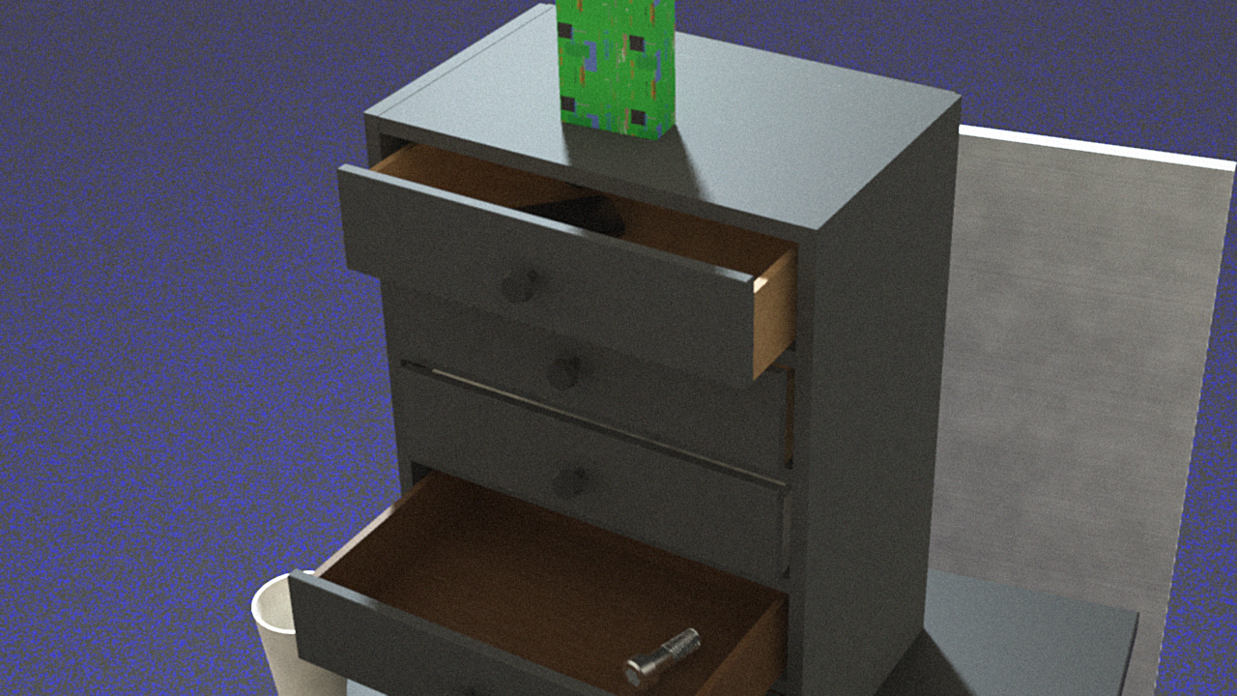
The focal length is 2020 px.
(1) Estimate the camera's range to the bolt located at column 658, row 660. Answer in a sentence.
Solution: The camera sees the bolt located at column 658, row 660 at a depth of 1.75 m.
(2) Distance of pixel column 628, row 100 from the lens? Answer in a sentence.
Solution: Seen from the camera, pixel column 628, row 100 lies at a depth of 1.64 m.
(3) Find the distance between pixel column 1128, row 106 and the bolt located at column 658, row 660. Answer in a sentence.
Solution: The distance of pixel column 1128, row 106 from the bolt located at column 658, row 660 is about 3.74 m.
